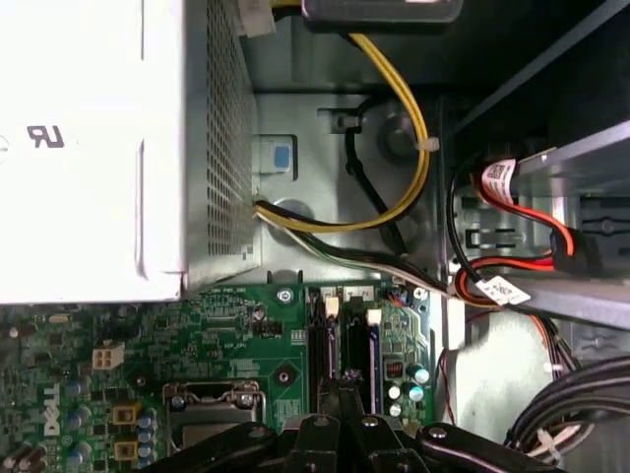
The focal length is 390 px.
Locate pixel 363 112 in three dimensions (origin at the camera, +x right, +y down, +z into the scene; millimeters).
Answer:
(29, -74, 224)

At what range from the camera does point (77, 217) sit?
0.221 ft

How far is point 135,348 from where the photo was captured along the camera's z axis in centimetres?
20.6

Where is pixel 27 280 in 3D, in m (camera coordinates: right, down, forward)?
(-0.050, 0.007, 0.067)

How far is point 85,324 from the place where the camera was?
20.5 cm

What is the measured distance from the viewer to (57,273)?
67 millimetres

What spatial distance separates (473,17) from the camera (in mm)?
146

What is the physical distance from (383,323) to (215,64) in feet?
0.518

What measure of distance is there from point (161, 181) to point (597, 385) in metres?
0.178

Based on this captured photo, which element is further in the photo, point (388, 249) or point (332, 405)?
point (388, 249)

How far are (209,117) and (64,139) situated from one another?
3.3 cm

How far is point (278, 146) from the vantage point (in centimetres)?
22.3

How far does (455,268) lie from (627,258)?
10.2cm

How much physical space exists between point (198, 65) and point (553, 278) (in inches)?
5.43

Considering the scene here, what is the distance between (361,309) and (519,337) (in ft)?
0.353

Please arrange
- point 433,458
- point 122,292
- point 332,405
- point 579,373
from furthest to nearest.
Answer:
point 579,373
point 332,405
point 433,458
point 122,292

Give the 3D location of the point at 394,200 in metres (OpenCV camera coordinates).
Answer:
(0.046, -0.024, 0.225)

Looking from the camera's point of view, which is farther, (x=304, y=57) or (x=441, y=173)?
(x=441, y=173)

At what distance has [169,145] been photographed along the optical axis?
68mm

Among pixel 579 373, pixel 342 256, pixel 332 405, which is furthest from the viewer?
pixel 342 256

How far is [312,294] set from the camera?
0.207 meters

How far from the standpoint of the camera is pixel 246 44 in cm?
16.7

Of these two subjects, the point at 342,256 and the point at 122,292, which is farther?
the point at 342,256
